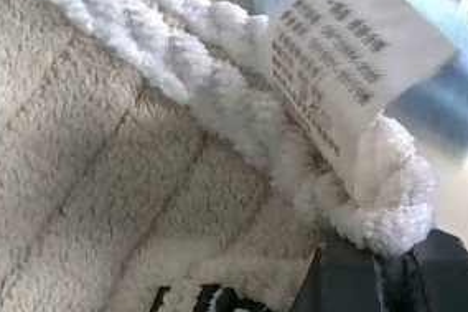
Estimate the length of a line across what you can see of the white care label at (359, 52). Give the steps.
Actual size: about 2.3 cm
Opposite edges: (296, 118), (406, 4)
Size in the image = sqrt((406 - 296)^2 + (118 - 4)^2) = 158 px
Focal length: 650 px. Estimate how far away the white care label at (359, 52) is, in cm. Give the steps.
Distance from the camera = focal length * actual size / size in the image = 650 * 2.3 / 158 = 9.5 cm
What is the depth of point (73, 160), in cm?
10.4
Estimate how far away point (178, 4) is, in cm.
12.0
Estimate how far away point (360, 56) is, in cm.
9.0
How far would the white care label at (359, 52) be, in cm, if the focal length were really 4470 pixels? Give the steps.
Distance from the camera = focal length * actual size / size in the image = 4470 * 2.3 / 158 = 65.1 cm
